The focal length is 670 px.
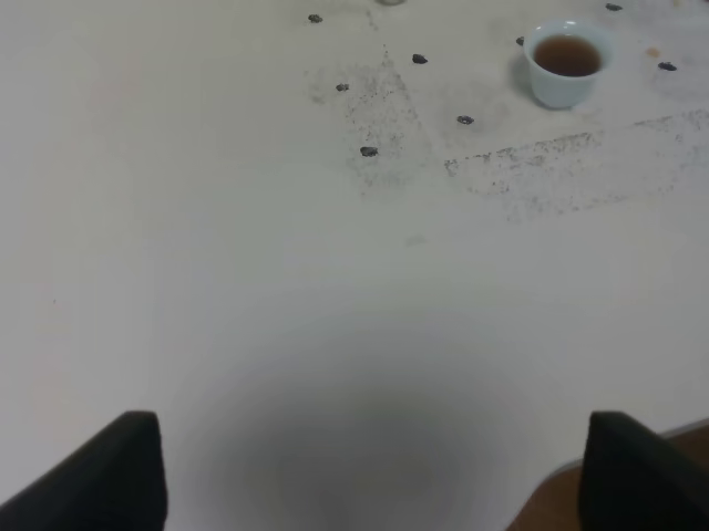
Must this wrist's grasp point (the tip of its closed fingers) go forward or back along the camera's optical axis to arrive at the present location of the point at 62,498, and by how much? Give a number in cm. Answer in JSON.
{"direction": "back", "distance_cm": 3.1}

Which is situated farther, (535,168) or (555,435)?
(535,168)

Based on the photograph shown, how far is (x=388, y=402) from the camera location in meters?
0.340

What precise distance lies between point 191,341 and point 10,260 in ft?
0.405

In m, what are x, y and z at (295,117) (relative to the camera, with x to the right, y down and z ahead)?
(-0.044, -0.102, 0.451)

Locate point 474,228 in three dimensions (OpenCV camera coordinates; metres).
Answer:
(0.068, -0.025, 0.398)

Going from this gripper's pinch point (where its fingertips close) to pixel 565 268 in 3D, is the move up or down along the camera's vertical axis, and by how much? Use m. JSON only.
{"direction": "up", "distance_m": 0.031}

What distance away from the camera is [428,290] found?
1.231 ft

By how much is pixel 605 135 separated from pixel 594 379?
0.173 meters

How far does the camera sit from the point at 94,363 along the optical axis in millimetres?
354

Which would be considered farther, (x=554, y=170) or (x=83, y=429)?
(x=554, y=170)

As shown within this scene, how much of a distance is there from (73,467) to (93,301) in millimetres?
294

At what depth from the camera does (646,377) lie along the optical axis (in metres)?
0.344

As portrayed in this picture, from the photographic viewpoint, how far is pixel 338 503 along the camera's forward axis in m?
0.313

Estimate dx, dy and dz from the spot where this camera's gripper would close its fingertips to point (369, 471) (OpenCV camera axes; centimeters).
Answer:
(0.1, 6.6, 19.7)

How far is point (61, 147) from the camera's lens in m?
0.440

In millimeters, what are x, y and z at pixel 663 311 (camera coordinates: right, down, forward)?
(163, 22, 365)

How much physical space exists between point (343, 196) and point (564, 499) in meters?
0.209

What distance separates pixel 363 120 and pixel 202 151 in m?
0.108

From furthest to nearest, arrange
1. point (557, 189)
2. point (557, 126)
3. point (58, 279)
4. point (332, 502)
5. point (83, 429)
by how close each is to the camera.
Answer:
point (557, 126)
point (557, 189)
point (58, 279)
point (83, 429)
point (332, 502)

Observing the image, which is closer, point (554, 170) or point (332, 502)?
point (332, 502)

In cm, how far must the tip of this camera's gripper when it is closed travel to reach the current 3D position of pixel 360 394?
22.1

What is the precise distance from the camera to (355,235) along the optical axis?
0.397m

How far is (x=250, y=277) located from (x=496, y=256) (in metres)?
0.141

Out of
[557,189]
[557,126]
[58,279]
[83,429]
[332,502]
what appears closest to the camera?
[332,502]

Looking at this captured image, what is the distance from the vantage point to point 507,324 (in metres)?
0.362

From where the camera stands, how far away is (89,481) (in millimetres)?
97
